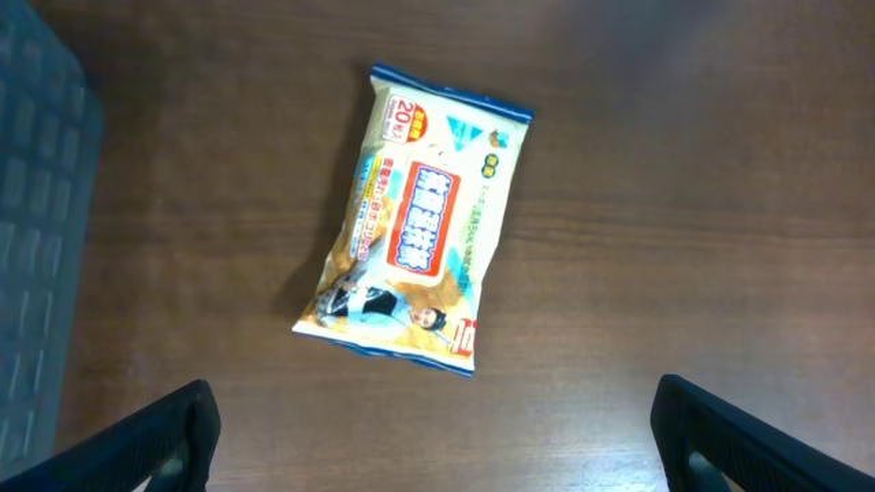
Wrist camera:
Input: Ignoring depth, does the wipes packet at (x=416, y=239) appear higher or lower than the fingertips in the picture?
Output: higher
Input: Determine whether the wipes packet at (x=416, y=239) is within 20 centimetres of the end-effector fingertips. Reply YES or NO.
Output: NO
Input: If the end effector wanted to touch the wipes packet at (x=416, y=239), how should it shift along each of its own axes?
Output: 1.6 centimetres to the left; 7.0 centimetres down; 23.2 centimetres forward
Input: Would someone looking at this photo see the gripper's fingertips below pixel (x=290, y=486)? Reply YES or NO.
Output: NO
